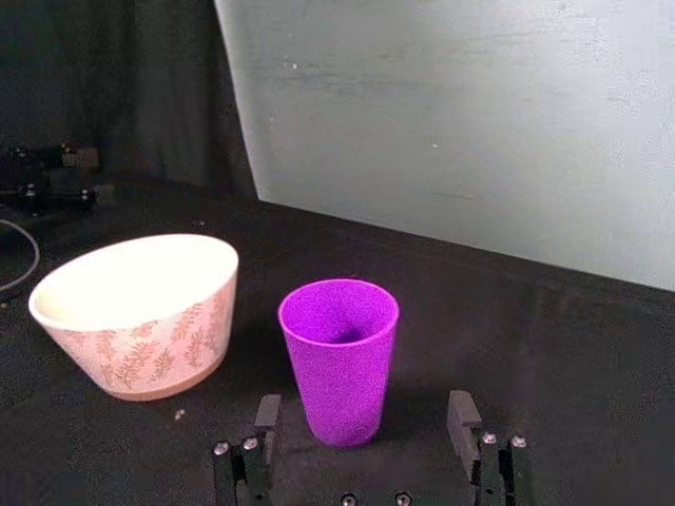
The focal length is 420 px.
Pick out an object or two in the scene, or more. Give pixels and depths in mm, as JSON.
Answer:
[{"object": "cup", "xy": [340, 359], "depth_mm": 206}, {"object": "leaf-patterned bowl", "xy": [138, 310], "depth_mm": 343}]

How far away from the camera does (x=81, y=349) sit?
0.241 metres

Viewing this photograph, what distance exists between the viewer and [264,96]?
0.949 meters

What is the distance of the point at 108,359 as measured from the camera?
0.244 meters

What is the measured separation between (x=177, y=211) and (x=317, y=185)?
40.3 cm

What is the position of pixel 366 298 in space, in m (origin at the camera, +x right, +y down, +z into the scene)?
(0.018, 0.028, 0.254)

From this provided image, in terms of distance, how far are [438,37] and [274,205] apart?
0.392 m

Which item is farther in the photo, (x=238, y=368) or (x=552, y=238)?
(x=552, y=238)

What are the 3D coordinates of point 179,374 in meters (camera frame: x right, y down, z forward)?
(-0.103, 0.080, 0.272)

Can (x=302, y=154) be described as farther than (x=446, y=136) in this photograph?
Yes

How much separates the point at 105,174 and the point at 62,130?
0.356 feet

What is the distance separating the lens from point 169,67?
90.0cm

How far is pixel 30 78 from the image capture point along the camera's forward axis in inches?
29.27

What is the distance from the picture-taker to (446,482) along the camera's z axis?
0.228 meters

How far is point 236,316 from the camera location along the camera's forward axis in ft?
1.236

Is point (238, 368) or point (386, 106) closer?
point (238, 368)

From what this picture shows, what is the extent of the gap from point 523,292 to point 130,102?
2.838 ft

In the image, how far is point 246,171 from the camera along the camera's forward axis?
0.951 meters
